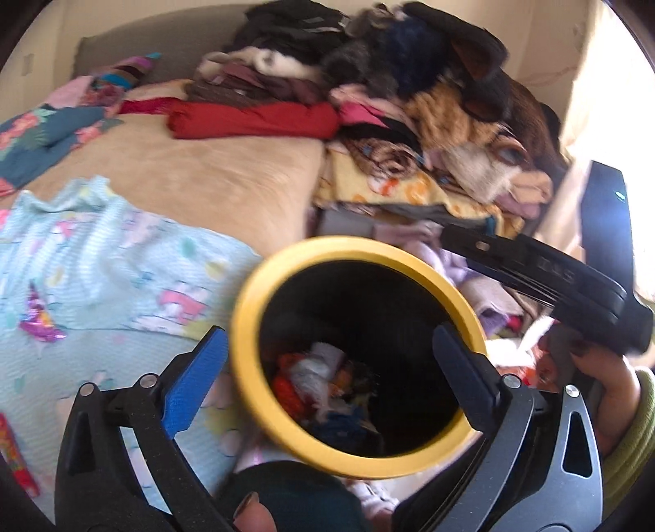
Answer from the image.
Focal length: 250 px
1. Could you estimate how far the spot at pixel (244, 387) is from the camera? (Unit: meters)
roughly 0.159m
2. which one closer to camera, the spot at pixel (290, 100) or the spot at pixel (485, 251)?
the spot at pixel (485, 251)
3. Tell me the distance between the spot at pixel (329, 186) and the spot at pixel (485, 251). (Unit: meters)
roughly 0.671m
